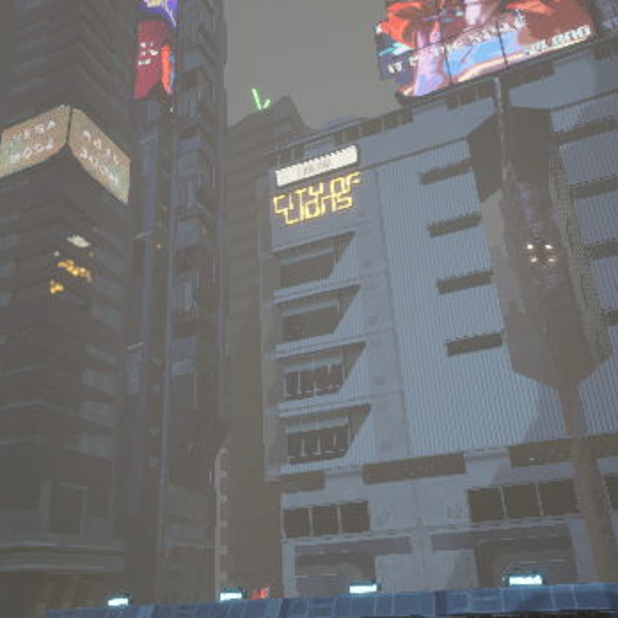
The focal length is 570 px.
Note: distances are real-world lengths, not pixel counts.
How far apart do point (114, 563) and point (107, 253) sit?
91.2 ft

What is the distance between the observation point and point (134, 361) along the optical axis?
169ft

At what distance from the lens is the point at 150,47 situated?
6935 centimetres

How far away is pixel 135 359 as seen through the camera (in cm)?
5135

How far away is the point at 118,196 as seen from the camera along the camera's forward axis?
57.7 m

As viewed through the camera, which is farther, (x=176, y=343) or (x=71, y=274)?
(x=176, y=343)

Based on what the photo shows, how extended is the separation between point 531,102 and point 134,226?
4023 cm

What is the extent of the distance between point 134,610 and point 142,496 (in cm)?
2320

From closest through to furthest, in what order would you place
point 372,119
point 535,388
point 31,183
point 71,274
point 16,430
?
point 16,430
point 535,388
point 71,274
point 31,183
point 372,119

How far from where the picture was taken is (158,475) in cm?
4821

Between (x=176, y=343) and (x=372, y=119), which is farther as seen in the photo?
(x=372, y=119)

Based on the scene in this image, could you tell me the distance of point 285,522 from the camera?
48046 mm

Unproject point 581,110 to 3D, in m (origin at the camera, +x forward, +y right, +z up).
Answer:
(54.11, 24.55, 17.44)

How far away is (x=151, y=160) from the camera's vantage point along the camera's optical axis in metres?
61.4

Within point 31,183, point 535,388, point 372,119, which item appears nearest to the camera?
point 535,388

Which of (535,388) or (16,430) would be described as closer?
(16,430)

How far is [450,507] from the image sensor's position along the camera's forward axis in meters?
43.5

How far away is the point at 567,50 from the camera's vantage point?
56.8 meters

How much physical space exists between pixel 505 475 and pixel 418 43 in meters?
46.4

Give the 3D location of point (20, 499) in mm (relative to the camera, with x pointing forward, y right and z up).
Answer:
(38219, -20251, -13499)

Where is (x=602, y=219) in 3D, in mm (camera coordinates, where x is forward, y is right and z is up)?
(49082, 24536, 7155)

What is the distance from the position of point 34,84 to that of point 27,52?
197 inches

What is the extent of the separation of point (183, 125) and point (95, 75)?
10372 millimetres
